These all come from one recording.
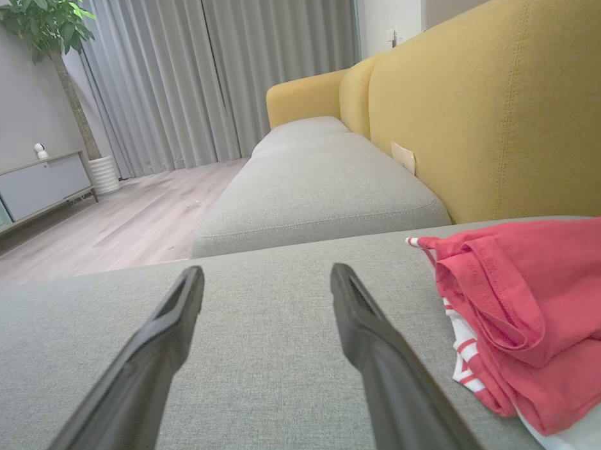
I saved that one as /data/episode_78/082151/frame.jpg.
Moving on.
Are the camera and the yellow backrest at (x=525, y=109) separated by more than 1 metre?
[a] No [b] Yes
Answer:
[a]
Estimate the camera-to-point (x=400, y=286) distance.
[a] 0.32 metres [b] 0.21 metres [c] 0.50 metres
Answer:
[a]
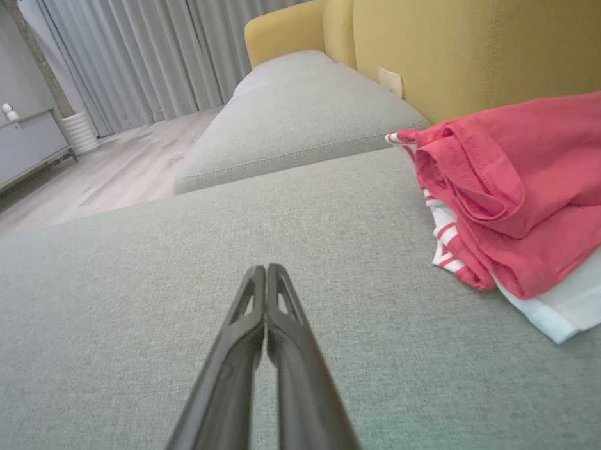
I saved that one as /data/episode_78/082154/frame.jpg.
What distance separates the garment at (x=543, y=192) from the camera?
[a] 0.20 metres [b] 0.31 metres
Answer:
[a]
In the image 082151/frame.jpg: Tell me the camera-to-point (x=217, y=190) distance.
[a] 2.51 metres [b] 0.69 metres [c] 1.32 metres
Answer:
[a]
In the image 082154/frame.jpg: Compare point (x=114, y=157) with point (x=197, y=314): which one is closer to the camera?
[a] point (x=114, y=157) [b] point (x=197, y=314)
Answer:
[b]
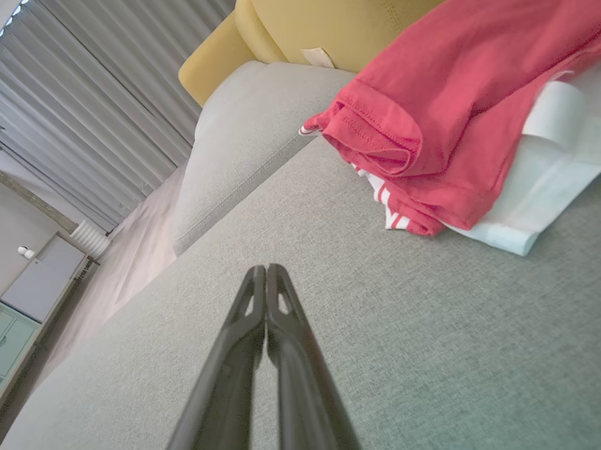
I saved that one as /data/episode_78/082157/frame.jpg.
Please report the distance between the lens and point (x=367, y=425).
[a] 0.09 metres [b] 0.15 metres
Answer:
[b]
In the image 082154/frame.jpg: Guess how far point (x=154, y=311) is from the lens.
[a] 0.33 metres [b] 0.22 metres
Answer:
[b]
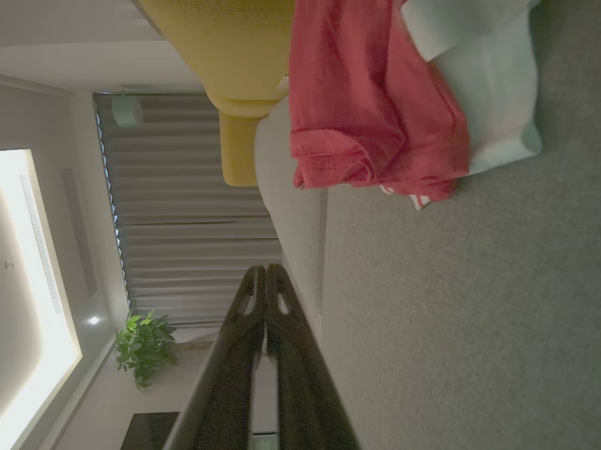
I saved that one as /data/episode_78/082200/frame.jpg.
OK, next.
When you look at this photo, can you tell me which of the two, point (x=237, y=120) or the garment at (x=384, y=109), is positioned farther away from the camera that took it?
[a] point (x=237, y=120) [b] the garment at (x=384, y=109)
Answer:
[a]
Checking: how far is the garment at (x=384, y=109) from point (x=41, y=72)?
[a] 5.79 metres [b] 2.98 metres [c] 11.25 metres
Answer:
[b]
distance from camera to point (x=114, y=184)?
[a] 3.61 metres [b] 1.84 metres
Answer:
[a]
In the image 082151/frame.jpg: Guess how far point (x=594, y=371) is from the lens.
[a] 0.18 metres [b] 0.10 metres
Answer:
[a]
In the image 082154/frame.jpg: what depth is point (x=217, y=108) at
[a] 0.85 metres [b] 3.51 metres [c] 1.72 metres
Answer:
[b]
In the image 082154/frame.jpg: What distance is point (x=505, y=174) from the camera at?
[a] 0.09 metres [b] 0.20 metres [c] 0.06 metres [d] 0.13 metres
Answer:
[b]
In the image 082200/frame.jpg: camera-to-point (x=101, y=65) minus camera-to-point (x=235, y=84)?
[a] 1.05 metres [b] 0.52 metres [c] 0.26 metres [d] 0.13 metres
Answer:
[a]
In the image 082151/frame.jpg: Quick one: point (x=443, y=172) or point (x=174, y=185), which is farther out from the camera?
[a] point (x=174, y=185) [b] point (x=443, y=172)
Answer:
[a]
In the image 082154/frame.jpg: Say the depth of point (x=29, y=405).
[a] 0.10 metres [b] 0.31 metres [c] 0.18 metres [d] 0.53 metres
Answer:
[c]
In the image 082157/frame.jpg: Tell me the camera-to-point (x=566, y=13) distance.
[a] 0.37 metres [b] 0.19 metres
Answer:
[b]
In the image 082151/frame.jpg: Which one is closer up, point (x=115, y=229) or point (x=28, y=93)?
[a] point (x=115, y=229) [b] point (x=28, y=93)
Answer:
[a]
